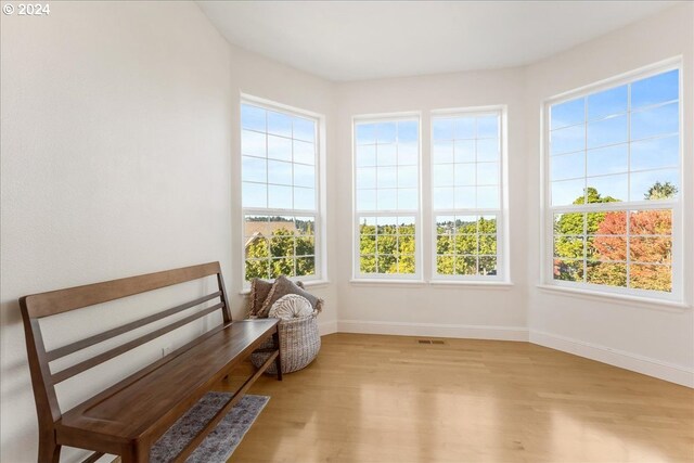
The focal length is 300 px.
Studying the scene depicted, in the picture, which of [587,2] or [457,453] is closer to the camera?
[457,453]

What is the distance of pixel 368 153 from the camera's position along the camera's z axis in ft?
12.0

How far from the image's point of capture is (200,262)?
2.39 m

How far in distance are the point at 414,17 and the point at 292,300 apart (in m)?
2.64

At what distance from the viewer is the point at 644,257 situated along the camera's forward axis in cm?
263

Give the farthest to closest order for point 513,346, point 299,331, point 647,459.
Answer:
point 513,346 → point 299,331 → point 647,459

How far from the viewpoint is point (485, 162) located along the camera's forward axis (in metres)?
3.44

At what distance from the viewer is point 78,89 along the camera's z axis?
145 cm

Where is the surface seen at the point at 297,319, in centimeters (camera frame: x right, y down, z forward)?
(-43, 76, 262)

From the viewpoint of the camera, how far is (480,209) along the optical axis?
3.43m

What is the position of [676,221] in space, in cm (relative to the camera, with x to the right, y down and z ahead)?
(268, -8, 246)

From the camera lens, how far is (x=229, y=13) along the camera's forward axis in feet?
8.13

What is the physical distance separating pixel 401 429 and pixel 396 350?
3.97ft

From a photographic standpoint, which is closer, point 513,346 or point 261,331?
point 261,331

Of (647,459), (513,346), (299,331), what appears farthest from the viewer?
(513,346)

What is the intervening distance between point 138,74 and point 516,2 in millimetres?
2788

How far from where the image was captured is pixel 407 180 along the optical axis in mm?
3578

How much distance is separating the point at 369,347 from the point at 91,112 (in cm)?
285

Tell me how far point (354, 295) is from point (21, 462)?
2.77m

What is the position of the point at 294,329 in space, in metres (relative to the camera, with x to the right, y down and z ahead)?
(-0.45, 0.83, 2.58)

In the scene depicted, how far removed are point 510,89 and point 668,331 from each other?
2.65 m

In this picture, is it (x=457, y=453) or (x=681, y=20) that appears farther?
(x=681, y=20)

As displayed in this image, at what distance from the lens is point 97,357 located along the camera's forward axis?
1.42m
